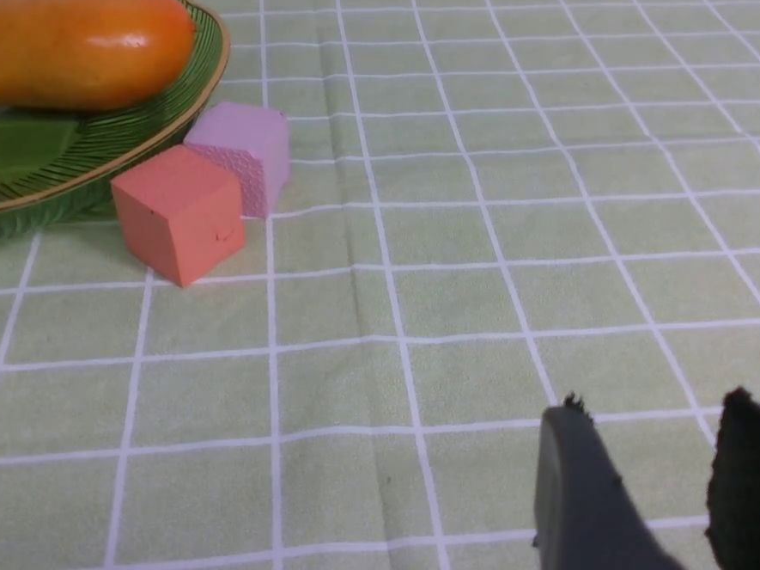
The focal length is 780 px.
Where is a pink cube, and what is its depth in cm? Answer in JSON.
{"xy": [240, 132], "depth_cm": 34.7}
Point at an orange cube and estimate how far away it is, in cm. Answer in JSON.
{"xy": [174, 194], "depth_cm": 31.3}
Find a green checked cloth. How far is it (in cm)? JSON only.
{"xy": [579, 218], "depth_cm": 37.2}
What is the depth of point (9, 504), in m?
0.252
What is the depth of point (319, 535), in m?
0.248
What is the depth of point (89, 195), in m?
0.330
